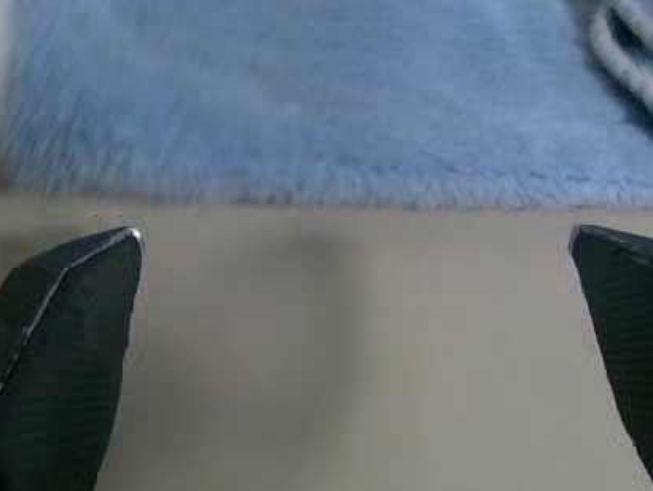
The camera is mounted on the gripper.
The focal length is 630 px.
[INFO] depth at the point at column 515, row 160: 16.7 centimetres.
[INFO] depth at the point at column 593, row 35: 21.3 centimetres.
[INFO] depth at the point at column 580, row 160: 18.2 centimetres.
